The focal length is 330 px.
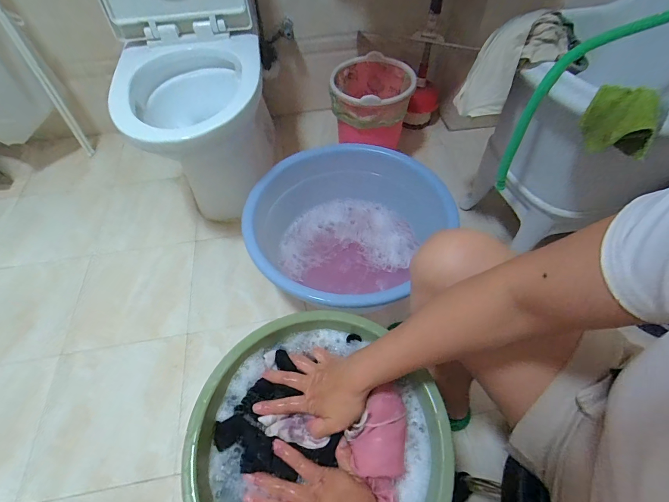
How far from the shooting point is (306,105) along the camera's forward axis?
4.173ft

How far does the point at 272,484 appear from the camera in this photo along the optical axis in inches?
15.87

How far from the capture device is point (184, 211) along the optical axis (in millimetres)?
1034

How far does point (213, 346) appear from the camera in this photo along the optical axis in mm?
786

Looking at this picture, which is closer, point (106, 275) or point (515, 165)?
point (515, 165)

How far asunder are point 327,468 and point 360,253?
1.857ft

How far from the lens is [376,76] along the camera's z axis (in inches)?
42.07

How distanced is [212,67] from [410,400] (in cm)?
91.5

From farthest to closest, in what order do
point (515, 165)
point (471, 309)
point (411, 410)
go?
point (515, 165), point (411, 410), point (471, 309)

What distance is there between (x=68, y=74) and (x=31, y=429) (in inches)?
41.76

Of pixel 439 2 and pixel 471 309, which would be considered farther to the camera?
pixel 439 2

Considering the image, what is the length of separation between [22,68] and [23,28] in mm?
126

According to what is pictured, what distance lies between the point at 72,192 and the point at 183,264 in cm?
52.8

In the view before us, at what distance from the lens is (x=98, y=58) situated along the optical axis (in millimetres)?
1054

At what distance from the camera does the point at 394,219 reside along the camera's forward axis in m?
0.972

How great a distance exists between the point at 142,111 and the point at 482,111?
804 millimetres

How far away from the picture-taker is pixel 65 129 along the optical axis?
3.655ft

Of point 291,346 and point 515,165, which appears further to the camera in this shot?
point 515,165

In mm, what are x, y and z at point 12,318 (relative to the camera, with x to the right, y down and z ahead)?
(-822, 172, 839)

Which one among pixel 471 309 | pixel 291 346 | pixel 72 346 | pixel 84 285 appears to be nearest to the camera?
pixel 471 309

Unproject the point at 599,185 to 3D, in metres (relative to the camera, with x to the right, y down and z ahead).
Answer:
(0.542, -0.134, 0.673)

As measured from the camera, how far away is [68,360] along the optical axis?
0.782 m

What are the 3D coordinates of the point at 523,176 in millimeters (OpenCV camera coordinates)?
(416, -165, 725)
